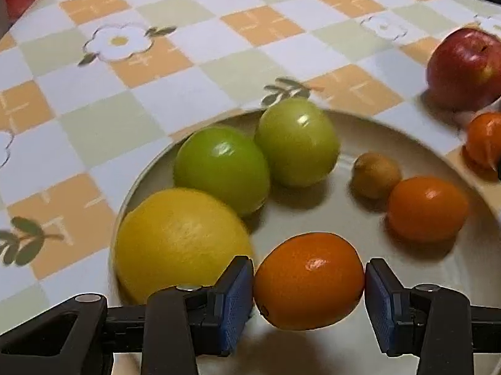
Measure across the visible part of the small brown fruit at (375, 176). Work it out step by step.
Real size: about 2.5 cm
Opposite edges: (369, 198), (383, 154)
Apparent size = sqrt((383 - 369)^2 + (198 - 154)^2) = 46 px
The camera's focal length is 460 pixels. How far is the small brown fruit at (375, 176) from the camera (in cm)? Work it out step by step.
Depth = focal length * real size / apparent size = 460 * 2.5 / 46 = 25.0 cm
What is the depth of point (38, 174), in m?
0.241
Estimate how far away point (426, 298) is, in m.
0.108
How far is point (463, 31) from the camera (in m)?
0.324
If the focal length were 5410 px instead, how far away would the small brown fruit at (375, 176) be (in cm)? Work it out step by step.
Depth = focal length * real size / apparent size = 5410 * 2.5 / 46 = 294.0 cm
